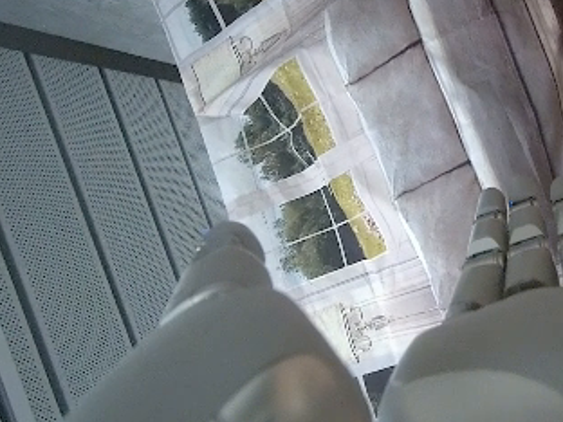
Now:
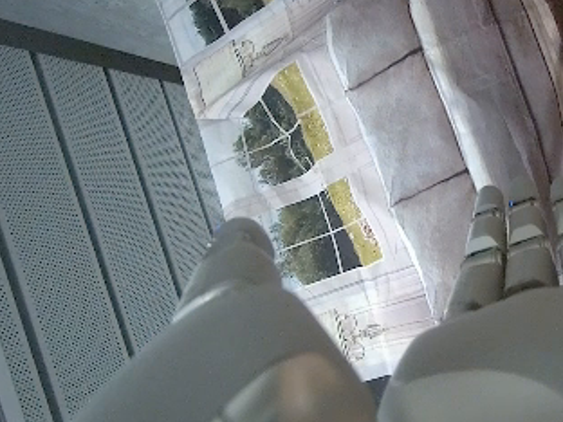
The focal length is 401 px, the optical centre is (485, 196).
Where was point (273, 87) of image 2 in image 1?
[273, 83]
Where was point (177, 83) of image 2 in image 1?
[175, 81]
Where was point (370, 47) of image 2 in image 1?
[370, 41]
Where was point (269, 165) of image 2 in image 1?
[271, 161]
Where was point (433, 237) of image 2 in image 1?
[437, 228]
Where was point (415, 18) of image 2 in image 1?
[414, 11]
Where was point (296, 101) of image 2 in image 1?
[297, 97]
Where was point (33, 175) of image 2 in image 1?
[32, 177]
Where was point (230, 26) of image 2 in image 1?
[226, 22]
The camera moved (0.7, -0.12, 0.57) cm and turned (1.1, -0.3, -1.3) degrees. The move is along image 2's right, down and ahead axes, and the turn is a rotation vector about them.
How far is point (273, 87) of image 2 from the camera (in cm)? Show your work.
Match in image 1: (273, 83)
Lens distortion: small, but non-square pixels can throw off triangulation
Depth by eye ≈ 70.0 cm
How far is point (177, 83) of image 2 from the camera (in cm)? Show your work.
Match in image 1: (175, 81)
Lens distortion: small, but non-square pixels can throw off triangulation
Depth by eye ≈ 163.8 cm
